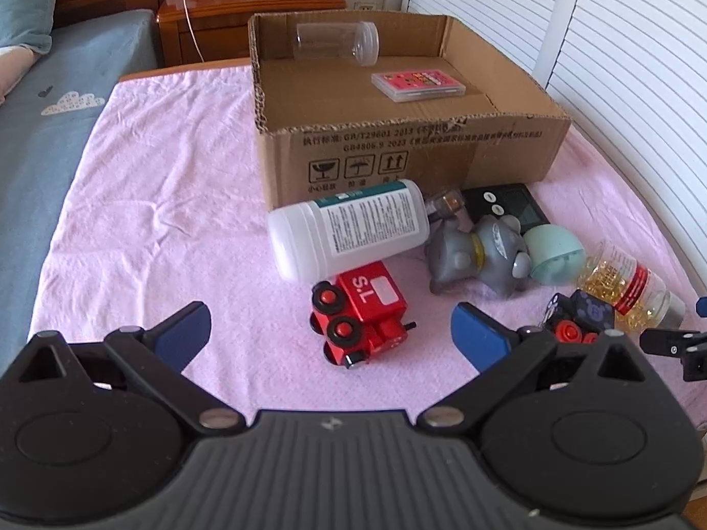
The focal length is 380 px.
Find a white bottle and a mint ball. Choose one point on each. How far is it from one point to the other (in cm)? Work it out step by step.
White bottle: at (346, 230), depth ≈ 19.9 cm
Mint ball: at (554, 253), depth ≈ 24.0 cm
Offset across the image ≈ 15.3 cm
Depth offset = 24.0 - 19.9 = 4.1 cm
Straight-line distance = √(offset across the image² + depth offset²) = √(15.3² + 4.1²) = 15.8 cm
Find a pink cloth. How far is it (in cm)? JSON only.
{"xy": [157, 205], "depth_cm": 27.6}
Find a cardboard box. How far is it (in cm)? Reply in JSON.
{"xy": [438, 159], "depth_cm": 26.4}
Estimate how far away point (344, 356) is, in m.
0.190
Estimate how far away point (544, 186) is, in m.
0.320
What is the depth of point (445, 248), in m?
0.224
